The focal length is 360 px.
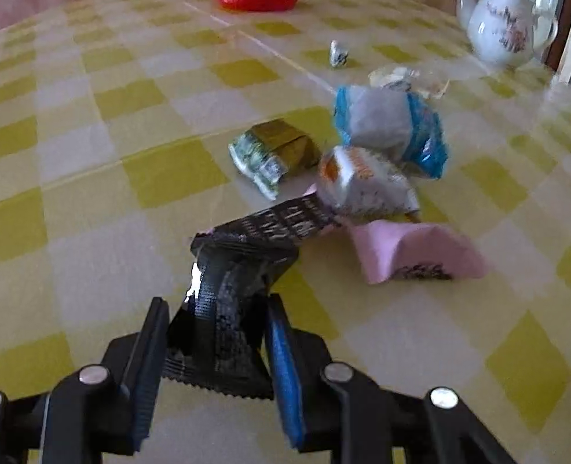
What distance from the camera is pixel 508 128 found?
326 millimetres

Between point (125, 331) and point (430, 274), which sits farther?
point (430, 274)

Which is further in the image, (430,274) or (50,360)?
(430,274)

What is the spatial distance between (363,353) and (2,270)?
189 millimetres

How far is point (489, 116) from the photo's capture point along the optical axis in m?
0.336

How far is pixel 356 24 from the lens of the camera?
1.574 ft

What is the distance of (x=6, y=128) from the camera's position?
0.745 ft

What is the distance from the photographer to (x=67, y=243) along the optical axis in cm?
16.5

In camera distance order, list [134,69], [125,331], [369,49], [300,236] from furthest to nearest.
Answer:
1. [369,49]
2. [134,69]
3. [300,236]
4. [125,331]

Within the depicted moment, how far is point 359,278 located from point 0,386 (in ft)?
0.591

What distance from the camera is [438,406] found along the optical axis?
70mm

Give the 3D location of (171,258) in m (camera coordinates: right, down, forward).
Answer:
(-0.056, 0.013, 0.170)

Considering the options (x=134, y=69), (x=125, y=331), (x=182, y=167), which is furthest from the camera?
(x=134, y=69)

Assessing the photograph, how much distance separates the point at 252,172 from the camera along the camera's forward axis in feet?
0.680

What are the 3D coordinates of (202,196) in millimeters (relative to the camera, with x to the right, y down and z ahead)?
(-47, -21, 202)

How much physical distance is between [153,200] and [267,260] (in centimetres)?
10.6

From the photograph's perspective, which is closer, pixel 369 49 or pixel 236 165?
pixel 236 165

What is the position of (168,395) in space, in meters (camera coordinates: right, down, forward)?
(-0.044, 0.066, 0.127)

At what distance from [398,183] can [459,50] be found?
1.533ft

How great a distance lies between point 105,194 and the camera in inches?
7.56

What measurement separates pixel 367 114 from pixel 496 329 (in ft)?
0.503

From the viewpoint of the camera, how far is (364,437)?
0.063m

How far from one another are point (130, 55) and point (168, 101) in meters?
0.128
